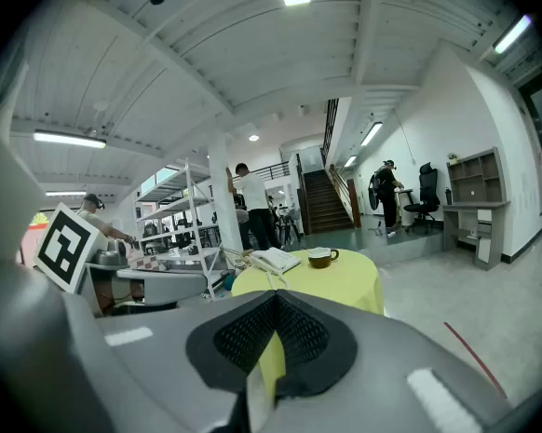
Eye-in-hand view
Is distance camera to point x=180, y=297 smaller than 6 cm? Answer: No.
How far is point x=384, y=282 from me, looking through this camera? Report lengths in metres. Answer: 1.229 m.
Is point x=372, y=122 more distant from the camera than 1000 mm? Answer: Yes.
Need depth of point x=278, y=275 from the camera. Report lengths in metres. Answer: 0.519 m.
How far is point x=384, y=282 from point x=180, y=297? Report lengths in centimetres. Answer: 188.5 cm.
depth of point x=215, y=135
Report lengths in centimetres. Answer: 206.3 cm.
